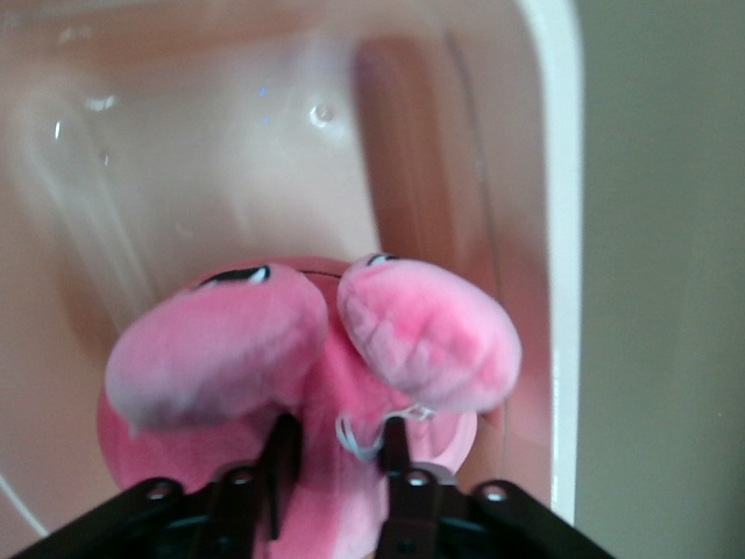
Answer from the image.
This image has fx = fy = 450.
How much left-right adjustment before the fingers are lined up with the toy at (338, 344)?
Answer:
left by 0.2 cm
